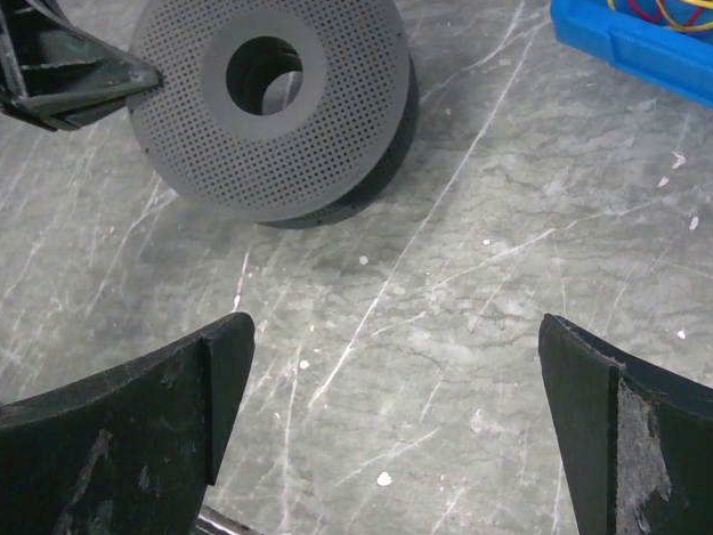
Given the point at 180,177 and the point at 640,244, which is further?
the point at 180,177

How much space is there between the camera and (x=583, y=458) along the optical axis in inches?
4.13

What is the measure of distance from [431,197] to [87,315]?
1.285 ft

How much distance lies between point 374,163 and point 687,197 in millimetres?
198

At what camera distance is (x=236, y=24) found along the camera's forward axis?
35.3cm

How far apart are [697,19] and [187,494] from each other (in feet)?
1.21

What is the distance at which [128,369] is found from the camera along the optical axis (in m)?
0.10

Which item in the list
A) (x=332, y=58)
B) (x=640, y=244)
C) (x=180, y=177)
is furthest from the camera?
(x=180, y=177)

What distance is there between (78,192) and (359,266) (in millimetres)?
384

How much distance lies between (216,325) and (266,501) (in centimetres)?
31.2

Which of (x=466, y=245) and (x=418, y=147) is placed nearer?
(x=466, y=245)

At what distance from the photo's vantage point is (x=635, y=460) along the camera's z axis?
7.9 cm

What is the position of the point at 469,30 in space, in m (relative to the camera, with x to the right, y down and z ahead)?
(0.088, -0.184, 0.374)

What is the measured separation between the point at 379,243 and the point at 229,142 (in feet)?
0.42

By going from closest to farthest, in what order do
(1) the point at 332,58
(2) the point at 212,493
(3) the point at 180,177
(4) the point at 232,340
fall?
(4) the point at 232,340, (1) the point at 332,58, (3) the point at 180,177, (2) the point at 212,493

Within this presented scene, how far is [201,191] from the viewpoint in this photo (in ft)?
1.18

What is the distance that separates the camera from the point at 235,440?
42.1cm

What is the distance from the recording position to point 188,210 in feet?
1.63

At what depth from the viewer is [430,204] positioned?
36.6cm

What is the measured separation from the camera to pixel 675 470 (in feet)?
0.22

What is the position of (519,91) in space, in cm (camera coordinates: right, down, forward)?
(11.8, -12.7, 34.5)

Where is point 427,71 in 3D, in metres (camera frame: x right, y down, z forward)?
(0.057, -0.156, 0.387)

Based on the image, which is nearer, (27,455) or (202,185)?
(27,455)
